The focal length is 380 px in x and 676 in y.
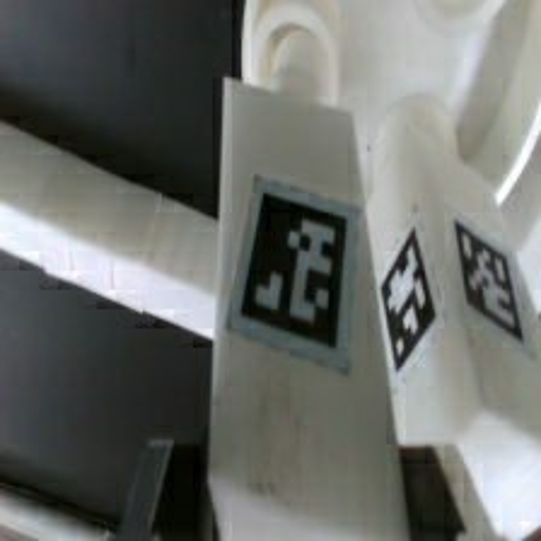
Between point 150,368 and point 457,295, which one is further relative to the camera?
point 150,368

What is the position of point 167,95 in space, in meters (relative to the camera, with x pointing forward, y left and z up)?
(0.177, 0.049, 0.045)

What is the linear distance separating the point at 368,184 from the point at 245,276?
109 millimetres

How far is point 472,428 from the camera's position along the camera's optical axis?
9.6 centimetres

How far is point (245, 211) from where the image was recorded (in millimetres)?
80

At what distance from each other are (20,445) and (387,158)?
351mm

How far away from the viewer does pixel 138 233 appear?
0.188 m

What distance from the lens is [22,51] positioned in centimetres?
17.7

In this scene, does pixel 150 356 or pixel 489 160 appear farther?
pixel 150 356

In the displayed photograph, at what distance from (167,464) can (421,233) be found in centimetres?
8.5

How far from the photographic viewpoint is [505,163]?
0.141 metres

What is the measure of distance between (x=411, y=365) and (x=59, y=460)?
1.091 ft

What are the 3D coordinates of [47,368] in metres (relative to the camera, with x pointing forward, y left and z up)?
(0.283, 0.168, -0.042)

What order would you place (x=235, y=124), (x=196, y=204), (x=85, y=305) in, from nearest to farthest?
(x=235, y=124)
(x=196, y=204)
(x=85, y=305)

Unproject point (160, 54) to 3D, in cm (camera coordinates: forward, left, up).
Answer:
(16.9, 5.0, 5.3)

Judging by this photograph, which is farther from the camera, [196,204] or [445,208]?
[196,204]

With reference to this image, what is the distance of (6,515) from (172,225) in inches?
11.27

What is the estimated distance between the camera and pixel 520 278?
12.2 cm

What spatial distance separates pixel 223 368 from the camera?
0.068 metres

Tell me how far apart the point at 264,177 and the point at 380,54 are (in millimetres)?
85

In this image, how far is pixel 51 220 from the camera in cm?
17.9

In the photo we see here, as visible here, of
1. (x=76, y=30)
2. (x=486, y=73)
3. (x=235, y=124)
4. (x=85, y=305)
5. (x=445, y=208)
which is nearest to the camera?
(x=235, y=124)

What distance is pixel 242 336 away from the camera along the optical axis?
7.0 cm
